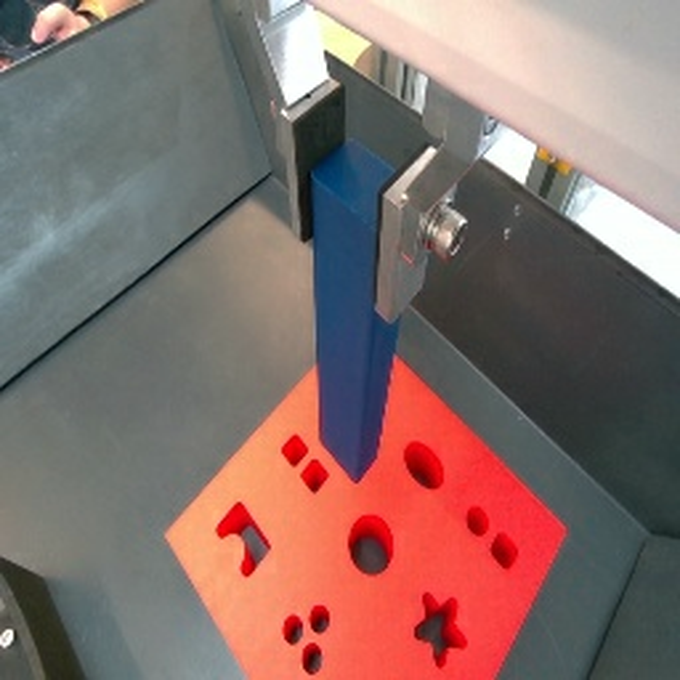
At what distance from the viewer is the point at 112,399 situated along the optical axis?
43.3 centimetres

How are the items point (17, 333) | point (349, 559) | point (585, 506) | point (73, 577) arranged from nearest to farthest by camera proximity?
point (349, 559) → point (73, 577) → point (585, 506) → point (17, 333)

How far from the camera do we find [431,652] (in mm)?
287

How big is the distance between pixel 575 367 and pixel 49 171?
55.4 cm

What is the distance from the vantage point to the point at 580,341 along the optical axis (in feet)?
1.121

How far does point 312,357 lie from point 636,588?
0.326m

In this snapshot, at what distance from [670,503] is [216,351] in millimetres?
435

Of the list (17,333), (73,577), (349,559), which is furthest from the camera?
(17,333)

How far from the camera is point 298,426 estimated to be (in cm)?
36.4

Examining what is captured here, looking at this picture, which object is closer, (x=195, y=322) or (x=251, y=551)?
(x=251, y=551)

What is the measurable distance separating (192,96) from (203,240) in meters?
0.139

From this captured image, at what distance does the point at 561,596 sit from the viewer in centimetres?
34.9

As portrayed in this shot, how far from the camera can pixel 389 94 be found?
15.17 inches

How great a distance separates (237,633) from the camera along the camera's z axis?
0.294 meters

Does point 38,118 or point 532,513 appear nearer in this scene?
point 532,513

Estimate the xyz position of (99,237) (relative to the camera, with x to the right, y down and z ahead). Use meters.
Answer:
(-0.271, -0.089, 0.480)

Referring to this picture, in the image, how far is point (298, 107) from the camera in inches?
5.06

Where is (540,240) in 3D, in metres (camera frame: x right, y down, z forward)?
(0.167, -0.060, 0.331)

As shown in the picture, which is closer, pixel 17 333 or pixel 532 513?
pixel 532 513

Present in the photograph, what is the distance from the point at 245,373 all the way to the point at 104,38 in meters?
0.336

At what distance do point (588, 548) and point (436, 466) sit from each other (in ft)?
0.491

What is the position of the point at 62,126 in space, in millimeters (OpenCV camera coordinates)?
(-301, -179, 457)

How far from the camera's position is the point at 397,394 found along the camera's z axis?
376 millimetres
